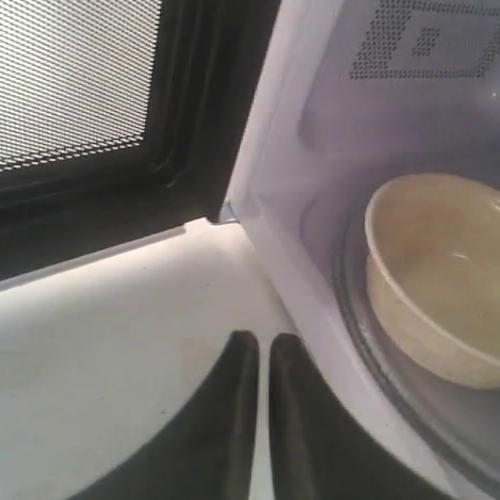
Q: How far is the bowl at x=483, y=292 beyond where the jaws currently end, along the gripper axis? Tell me briefly.
A: Still 0.167 m.
Q: Looking at the image, is the bowl at x=483, y=292 situated on the gripper's left or right? Tell me briefly.
A: Right, judging by the image.
